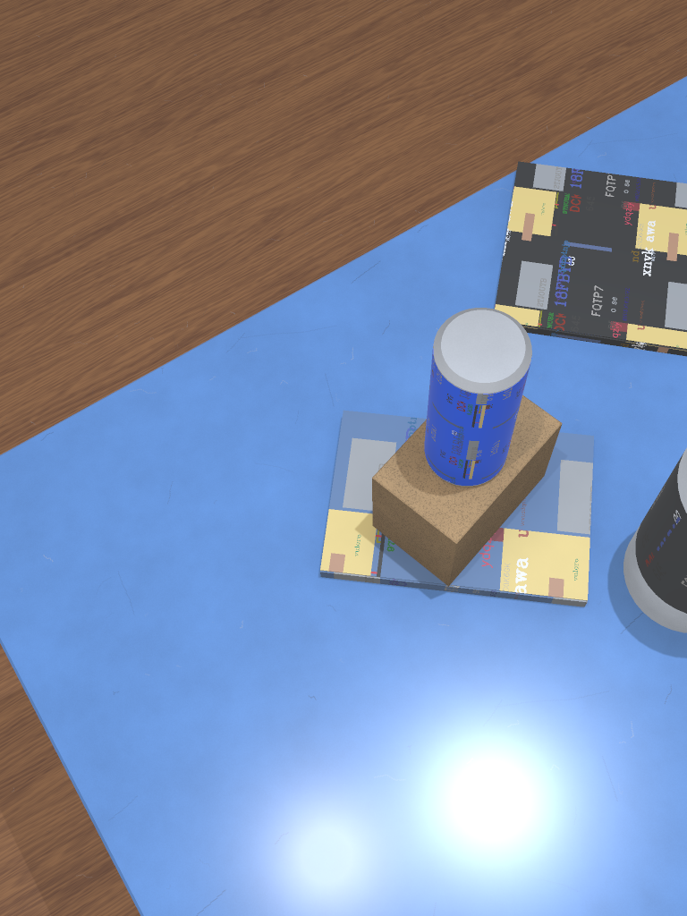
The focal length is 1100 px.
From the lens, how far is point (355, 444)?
80.9cm

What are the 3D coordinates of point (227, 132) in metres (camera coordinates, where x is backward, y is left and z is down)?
(-2.036, 0.215, -0.603)

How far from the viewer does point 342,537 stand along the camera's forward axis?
780 mm

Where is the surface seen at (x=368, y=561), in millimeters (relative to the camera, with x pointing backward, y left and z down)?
(-772, -18, 73)

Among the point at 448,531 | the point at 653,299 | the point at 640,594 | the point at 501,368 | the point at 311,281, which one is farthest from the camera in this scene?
the point at 311,281

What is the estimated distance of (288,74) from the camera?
2.090 metres

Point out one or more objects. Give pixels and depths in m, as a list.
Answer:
- can (475, 394): 0.580 m

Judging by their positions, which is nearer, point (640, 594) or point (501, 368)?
point (501, 368)

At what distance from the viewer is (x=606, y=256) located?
87.5 centimetres

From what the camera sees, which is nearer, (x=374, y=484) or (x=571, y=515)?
(x=374, y=484)

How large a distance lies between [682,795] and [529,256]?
420 mm

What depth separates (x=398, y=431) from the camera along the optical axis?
81.3 centimetres

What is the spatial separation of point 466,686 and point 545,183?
0.422 m

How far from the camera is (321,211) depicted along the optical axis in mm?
1956

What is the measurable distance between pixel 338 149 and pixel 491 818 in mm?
1531

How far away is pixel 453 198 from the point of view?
196.0 centimetres

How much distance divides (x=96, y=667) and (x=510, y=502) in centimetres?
30.7

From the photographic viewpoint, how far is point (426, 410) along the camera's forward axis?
0.833 meters
